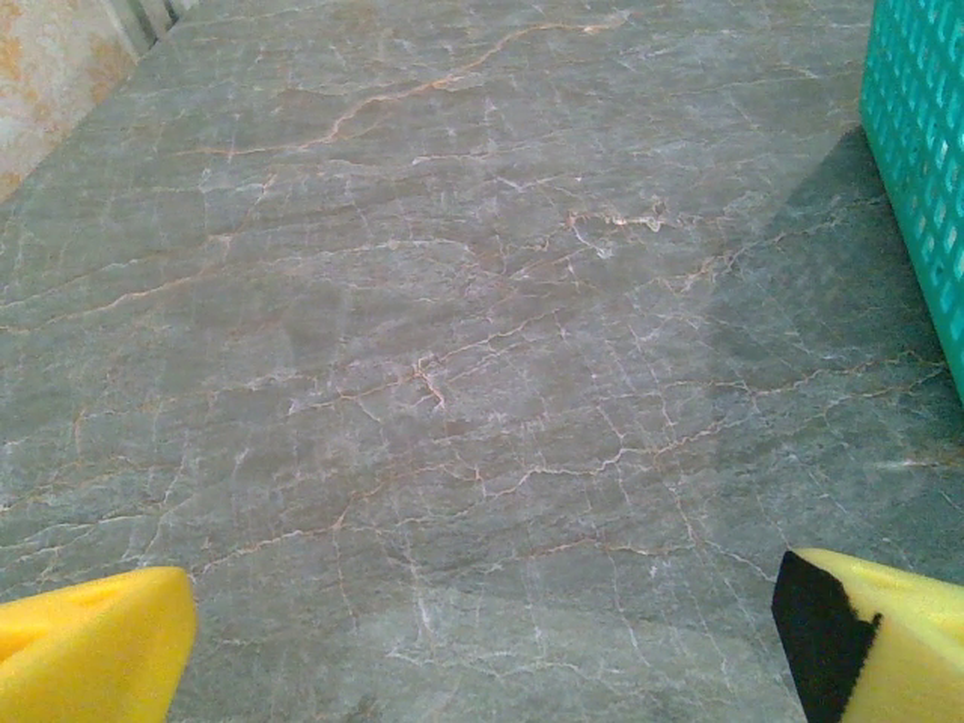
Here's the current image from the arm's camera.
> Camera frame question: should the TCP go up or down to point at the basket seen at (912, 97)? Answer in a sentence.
Going by the hand-eye camera, the hand must shift toward the basket up.
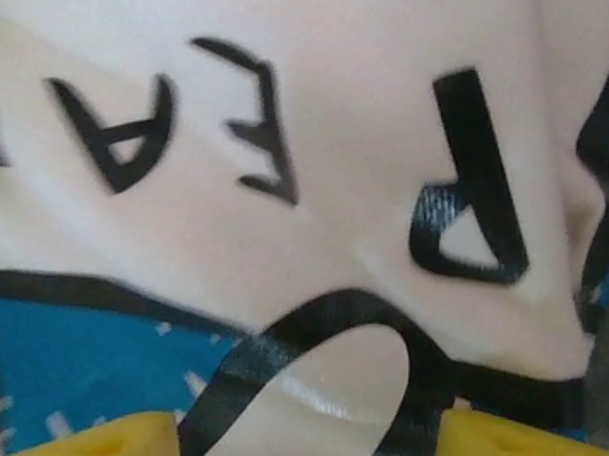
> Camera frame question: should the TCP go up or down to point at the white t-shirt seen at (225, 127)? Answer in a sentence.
Going by the hand-eye camera, the hand must shift toward the white t-shirt up.
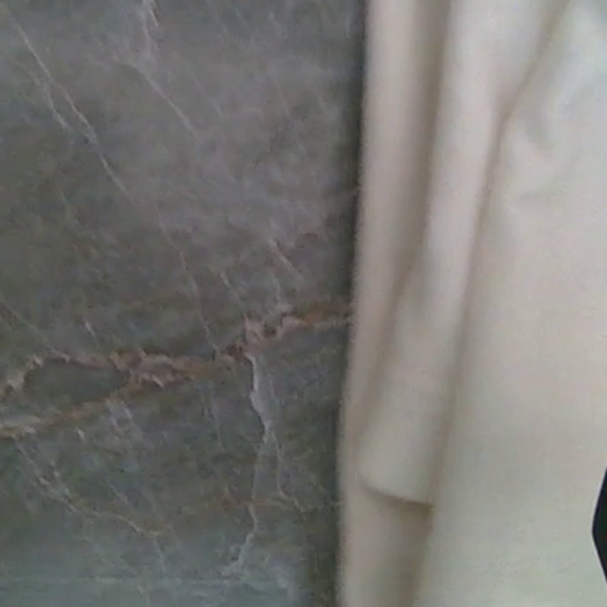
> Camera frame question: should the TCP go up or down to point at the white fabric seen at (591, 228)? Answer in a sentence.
Going by the hand-eye camera, the hand must shift toward the white fabric up.
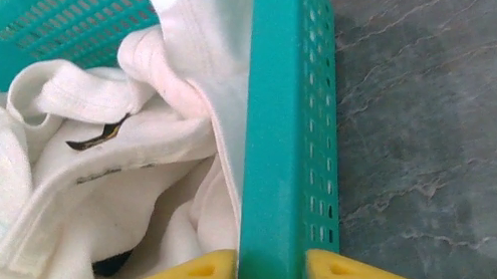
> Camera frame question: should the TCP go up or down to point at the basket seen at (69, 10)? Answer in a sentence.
Going by the hand-eye camera, the hand must shift toward the basket up.
